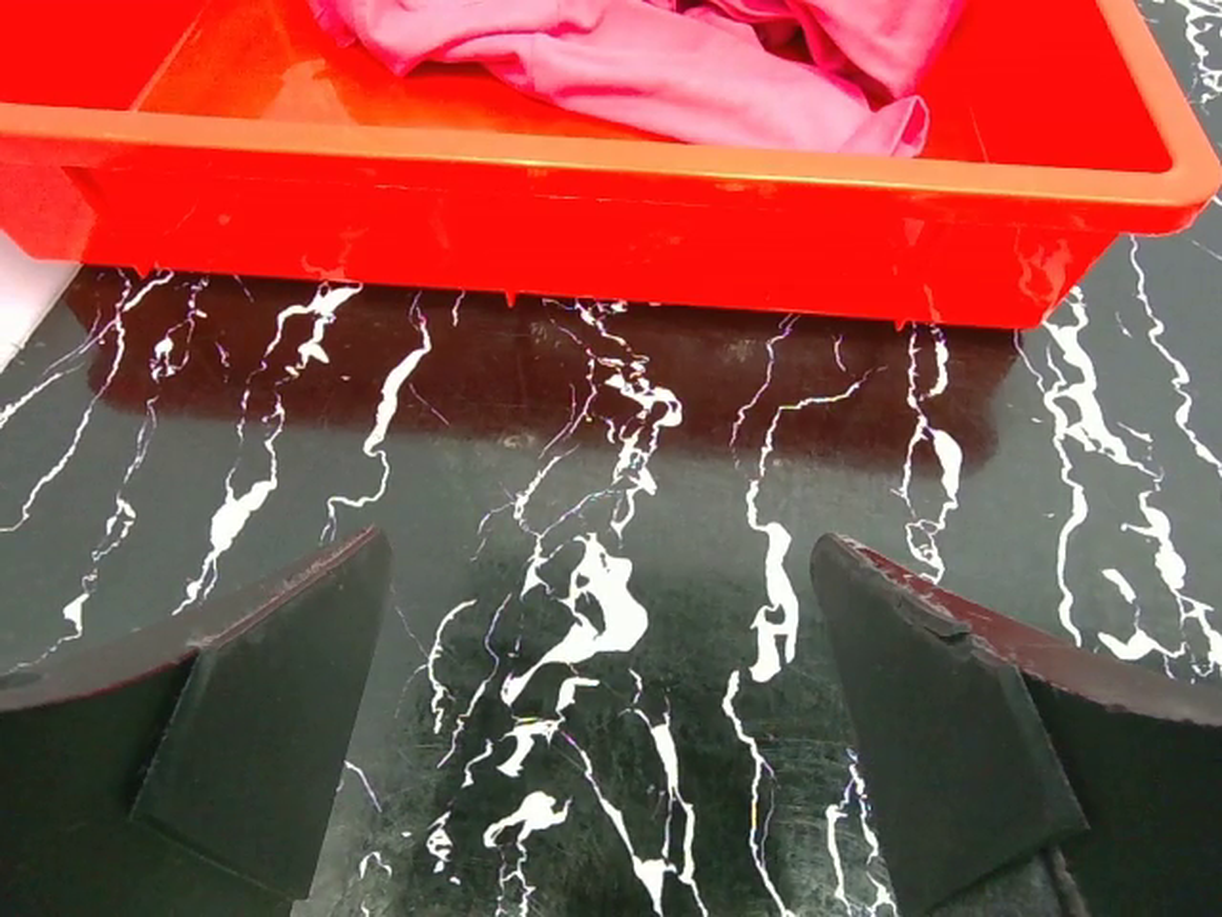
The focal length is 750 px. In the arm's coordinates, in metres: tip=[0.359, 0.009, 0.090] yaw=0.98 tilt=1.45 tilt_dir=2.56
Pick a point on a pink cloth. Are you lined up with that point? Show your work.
Pink cloth: pixel (694, 75)
Where the gripper would land if it went straight down: (606, 684)
Offset right in the image ≈ 0.035 m
Offset up in the image ≈ 0.264 m
Image right, in the arm's axes = (cos(yaw), sin(yaw)) = (cos(0.98), sin(0.98)) = (0.557, 0.830)
Image up, in the arm's axes = (-sin(yaw), cos(yaw)) = (-0.830, 0.557)
Move = offset right × image right + offset up × image up = 0.035 × (0.557, 0.830) + 0.264 × (-0.830, 0.557) = (-0.200, 0.176) m
Goal = tip + move = (0.359, 0.009) + (-0.200, 0.176) = (0.159, 0.185) m
Length of the move = √((-0.200)² + 0.176²) = 0.266 m
Lined up (within 0.02 m)? 0.266 ≥ 0.02, so no
